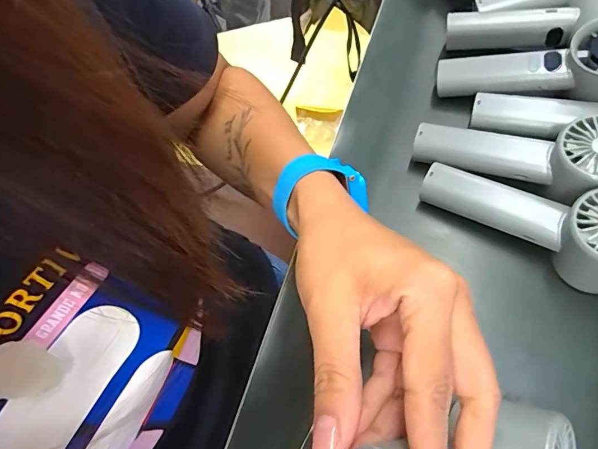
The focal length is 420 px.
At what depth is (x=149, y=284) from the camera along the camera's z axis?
0.22m

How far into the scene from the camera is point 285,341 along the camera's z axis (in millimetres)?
377

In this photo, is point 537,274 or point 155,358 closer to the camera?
point 155,358

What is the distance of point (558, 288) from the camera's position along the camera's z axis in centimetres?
28.7

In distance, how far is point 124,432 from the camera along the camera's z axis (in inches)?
8.59

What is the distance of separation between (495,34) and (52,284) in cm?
37.4

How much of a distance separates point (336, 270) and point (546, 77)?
270 mm

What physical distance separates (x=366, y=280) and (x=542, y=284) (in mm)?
197

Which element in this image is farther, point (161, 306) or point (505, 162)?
point (505, 162)

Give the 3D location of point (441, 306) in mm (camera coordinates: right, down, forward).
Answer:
(54, 31, 154)

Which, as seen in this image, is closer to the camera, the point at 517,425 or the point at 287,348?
the point at 517,425

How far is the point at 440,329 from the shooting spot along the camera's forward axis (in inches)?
5.98

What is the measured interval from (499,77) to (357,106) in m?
0.12

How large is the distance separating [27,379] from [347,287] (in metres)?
0.14

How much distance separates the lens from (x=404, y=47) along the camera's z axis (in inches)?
16.47

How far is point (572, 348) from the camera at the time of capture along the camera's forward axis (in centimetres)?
27.5

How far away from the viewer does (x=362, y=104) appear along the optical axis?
378 millimetres

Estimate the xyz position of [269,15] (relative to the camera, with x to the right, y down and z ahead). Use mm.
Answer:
(-51, -400, 829)

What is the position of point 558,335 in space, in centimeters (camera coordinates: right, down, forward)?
(18.6, 8.0, 28.1)

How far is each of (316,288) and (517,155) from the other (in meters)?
0.22

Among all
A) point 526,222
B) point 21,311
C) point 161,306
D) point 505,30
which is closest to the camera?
point 21,311

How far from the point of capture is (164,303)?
22.8 cm

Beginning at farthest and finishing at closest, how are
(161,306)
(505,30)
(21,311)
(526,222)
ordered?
(505,30), (526,222), (161,306), (21,311)
